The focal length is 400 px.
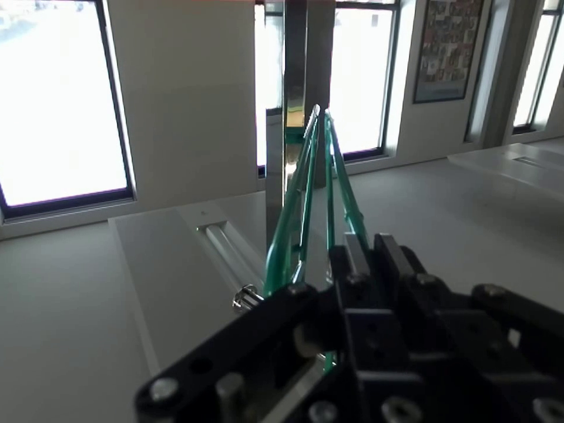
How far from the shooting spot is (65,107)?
3.27 metres

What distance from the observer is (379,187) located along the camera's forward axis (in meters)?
4.29

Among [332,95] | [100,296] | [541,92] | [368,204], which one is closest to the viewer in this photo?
[100,296]

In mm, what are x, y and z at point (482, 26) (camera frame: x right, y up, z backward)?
(2336, 2157, -4634)

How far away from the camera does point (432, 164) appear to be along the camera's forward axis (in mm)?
5043

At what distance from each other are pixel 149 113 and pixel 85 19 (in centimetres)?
80.9

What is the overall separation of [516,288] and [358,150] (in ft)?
8.40

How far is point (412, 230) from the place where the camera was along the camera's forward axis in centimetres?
334.4

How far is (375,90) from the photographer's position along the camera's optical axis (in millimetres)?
4530

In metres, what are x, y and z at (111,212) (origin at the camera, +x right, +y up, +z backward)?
(-1.470, -0.008, -3.512)

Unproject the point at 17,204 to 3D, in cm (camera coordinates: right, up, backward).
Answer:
(-219.4, 6.1, -338.0)

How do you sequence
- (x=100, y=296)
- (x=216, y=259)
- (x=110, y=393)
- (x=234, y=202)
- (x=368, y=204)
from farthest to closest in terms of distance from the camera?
(x=368, y=204)
(x=234, y=202)
(x=100, y=296)
(x=216, y=259)
(x=110, y=393)

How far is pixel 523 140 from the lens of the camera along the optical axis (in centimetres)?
589.0

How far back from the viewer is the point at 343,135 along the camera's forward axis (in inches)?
180.45

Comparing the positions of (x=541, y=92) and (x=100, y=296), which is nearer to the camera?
(x=100, y=296)

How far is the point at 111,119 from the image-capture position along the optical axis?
11.304 ft

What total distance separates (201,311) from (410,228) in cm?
222.0

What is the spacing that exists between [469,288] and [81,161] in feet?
10.51

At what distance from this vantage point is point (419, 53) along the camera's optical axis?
4.39 m

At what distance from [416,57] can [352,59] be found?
757 mm

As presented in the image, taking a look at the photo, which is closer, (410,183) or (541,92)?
(410,183)

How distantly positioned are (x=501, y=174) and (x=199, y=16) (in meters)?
2.85
